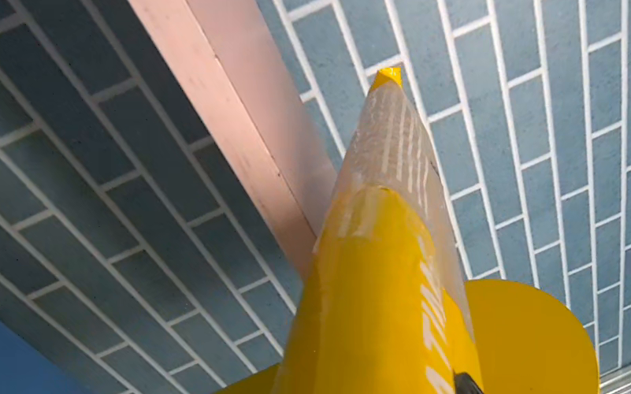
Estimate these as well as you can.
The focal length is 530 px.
Comparing the spot at pixel [240, 331] and the spot at pixel [582, 42], the more distant object is the spot at pixel [240, 331].
The spot at pixel [486, 58] sits 48.6 centimeters from the camera.
The photo places the spot at pixel [219, 337] at a depth of 62.2 centimeters.
